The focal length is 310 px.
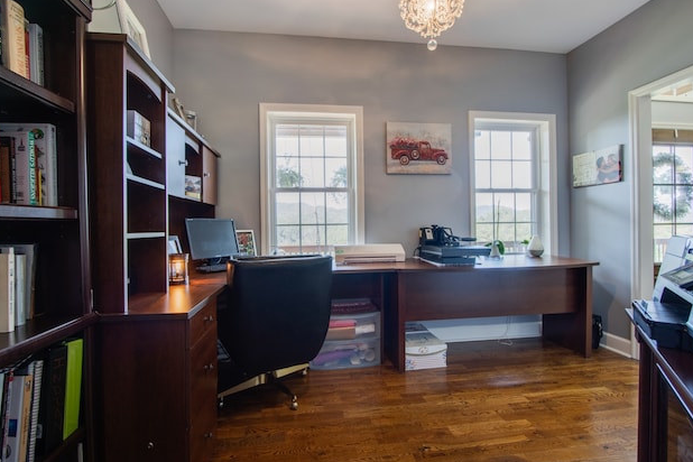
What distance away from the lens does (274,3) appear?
231 cm

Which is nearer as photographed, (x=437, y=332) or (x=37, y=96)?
(x=37, y=96)

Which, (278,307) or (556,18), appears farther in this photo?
(556,18)

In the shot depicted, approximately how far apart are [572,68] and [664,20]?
77 centimetres

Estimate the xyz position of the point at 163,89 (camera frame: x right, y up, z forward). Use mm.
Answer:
(-910, 703, 1535)

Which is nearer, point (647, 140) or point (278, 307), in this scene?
point (278, 307)

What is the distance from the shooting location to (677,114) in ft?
11.6

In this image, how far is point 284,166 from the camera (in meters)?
2.83

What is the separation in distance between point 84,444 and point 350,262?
68.7 inches

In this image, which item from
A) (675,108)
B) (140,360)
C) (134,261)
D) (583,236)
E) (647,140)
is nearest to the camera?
(140,360)

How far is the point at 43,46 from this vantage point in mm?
1010

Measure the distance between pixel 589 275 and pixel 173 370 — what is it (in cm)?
289

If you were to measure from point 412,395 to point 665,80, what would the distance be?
2.87 metres

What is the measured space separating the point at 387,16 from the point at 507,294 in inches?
94.7

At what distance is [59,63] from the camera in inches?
40.8

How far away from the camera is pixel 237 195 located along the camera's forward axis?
106 inches

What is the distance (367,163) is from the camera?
9.25ft

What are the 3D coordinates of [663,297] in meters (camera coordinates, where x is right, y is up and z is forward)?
(1.20, -0.25, 1.18)

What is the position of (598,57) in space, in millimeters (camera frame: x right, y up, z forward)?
(2238, 1541, 2753)

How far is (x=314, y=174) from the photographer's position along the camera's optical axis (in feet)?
9.39

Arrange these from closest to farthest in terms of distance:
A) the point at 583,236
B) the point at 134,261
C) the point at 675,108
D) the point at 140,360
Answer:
the point at 140,360
the point at 134,261
the point at 583,236
the point at 675,108

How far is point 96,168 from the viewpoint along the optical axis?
115 cm

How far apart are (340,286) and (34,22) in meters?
2.25
